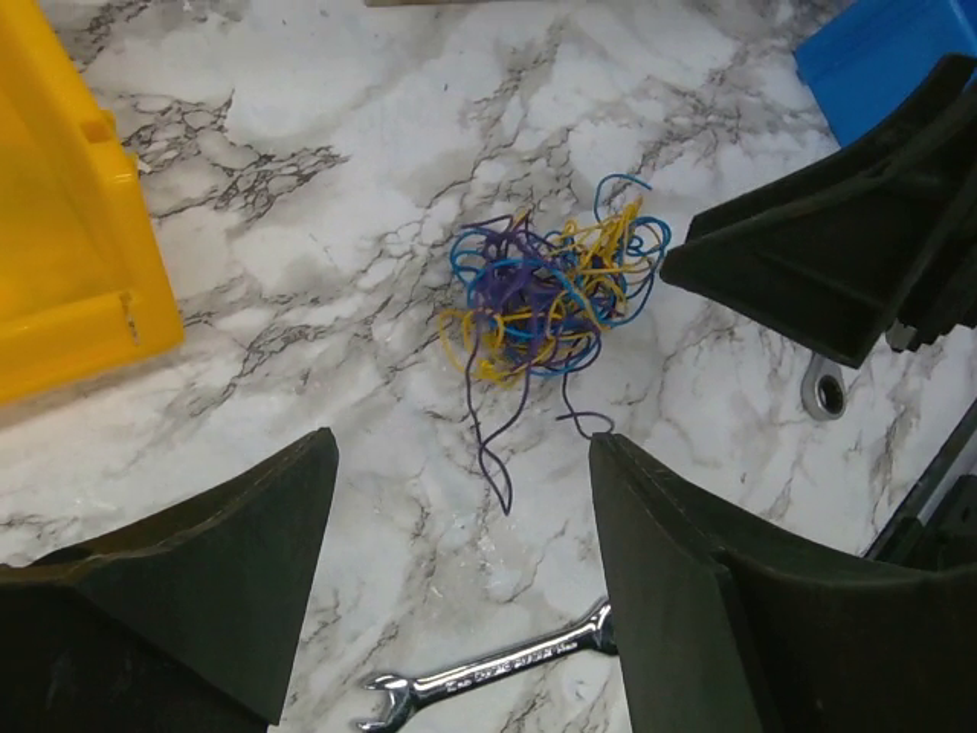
jaws left of the yellow bin at (93, 309)? Answer: No.
Which sideways direction, as seen in the image, moves the gripper away from the wrench at (591, 634)? Answer: Left.
The yellow bin at (93, 309) is where the wrench at (591, 634) needs to go. Does it have to move closer to the camera or farther from the camera? Answer: Closer.
can you tell me if the yellow bin at (93, 309) is down or up from the wrench at (591, 634) in the picture? Answer: Up.
